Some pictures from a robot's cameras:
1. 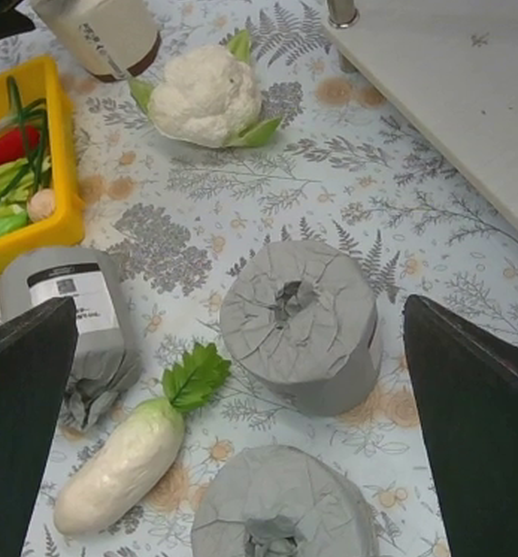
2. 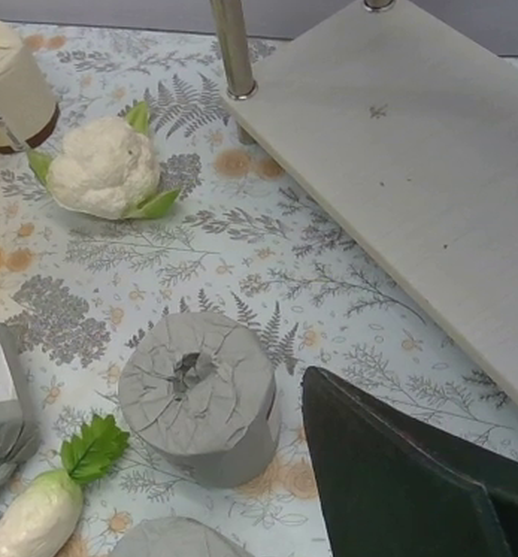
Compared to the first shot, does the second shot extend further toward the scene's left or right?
Right
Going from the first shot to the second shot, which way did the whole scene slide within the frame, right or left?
Left
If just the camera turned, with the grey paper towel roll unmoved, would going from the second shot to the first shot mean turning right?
No
